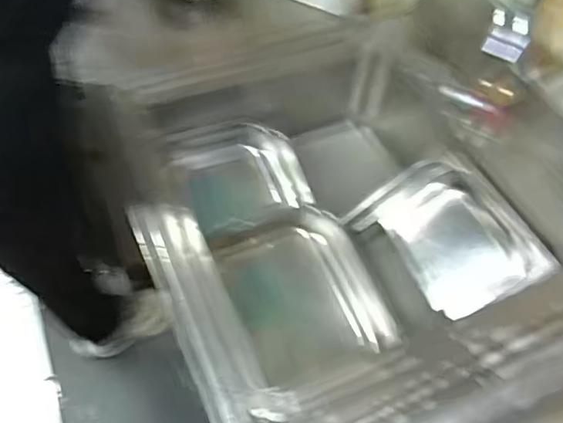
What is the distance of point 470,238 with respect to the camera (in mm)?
908

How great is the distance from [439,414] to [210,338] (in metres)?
0.29

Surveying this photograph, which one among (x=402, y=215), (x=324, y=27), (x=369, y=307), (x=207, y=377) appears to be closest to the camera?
(x=207, y=377)

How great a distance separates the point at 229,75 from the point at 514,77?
0.51 metres

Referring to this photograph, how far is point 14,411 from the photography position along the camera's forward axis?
1.30 m

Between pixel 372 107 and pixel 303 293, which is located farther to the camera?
pixel 372 107

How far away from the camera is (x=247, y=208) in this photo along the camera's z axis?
3.503ft

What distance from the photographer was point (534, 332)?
0.69 metres

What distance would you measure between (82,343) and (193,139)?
67.2cm

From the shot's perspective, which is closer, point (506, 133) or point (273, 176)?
point (506, 133)

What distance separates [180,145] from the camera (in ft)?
3.42

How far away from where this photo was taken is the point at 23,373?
1.36 m

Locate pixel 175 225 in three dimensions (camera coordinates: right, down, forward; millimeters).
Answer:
(-151, 20, 757)

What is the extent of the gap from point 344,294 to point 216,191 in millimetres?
339

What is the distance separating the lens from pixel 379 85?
108.7cm

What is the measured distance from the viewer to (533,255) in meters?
0.82

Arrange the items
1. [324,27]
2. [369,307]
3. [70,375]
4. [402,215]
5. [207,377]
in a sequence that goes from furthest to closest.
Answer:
[70,375] → [324,27] → [402,215] → [369,307] → [207,377]

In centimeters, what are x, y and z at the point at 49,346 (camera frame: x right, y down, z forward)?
(-60.4, 35.3, 138.3)

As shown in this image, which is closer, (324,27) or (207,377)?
(207,377)

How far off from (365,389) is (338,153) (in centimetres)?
63.2

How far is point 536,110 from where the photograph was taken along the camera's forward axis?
85.4 cm

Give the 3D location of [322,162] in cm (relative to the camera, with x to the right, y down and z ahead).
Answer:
(9.1, -10.8, 116.9)

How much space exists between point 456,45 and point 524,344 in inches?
20.99
